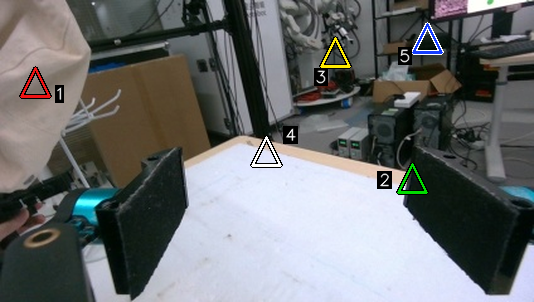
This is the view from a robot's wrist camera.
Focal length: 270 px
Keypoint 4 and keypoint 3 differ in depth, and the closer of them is keypoint 4.
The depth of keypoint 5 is 257 cm.
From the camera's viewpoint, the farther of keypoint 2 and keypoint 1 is keypoint 1.
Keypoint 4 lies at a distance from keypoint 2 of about 58 cm.
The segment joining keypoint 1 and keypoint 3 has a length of 366 cm.
